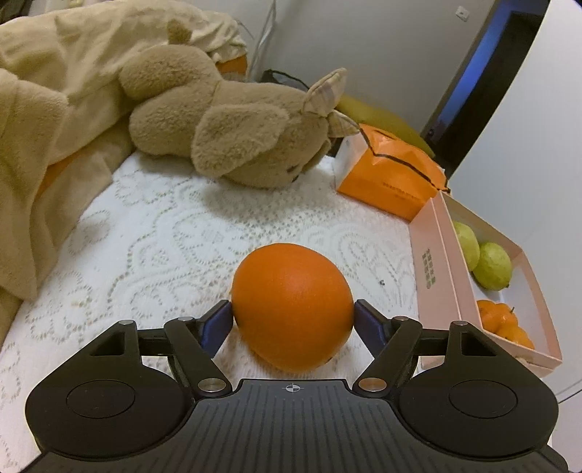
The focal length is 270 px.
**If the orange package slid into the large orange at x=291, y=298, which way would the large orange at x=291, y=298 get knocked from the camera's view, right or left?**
left

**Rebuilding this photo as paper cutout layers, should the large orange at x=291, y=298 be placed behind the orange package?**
no

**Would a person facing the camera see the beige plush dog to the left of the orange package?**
no

